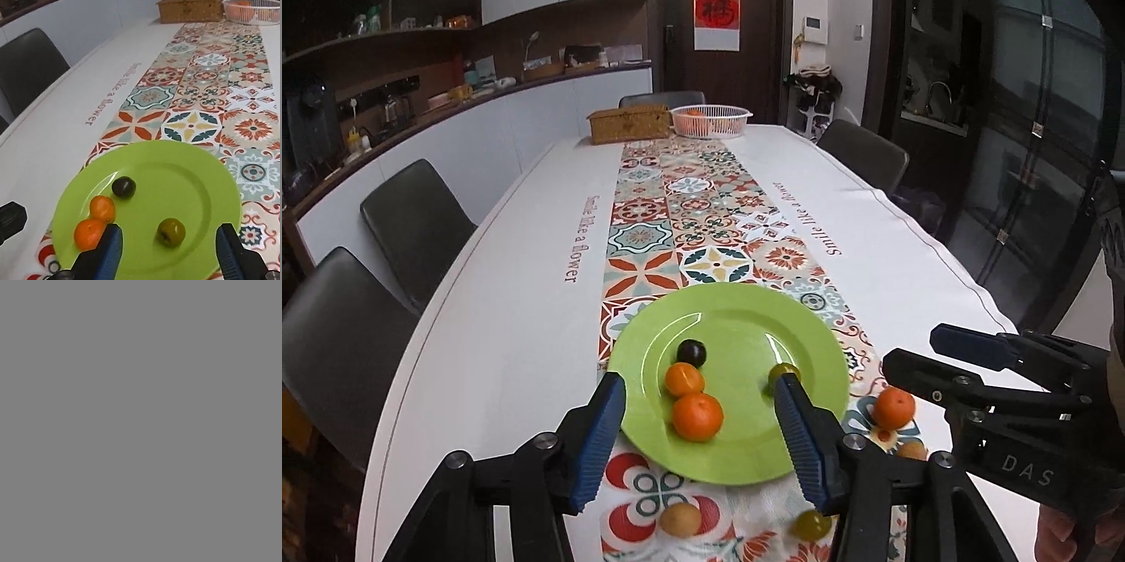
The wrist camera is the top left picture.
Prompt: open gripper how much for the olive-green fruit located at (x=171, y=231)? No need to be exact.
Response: approx. 29 millimetres

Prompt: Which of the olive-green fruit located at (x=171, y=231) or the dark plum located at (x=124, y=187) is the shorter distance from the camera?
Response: the olive-green fruit

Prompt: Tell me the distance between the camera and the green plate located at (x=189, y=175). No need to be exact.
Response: approx. 307 millimetres

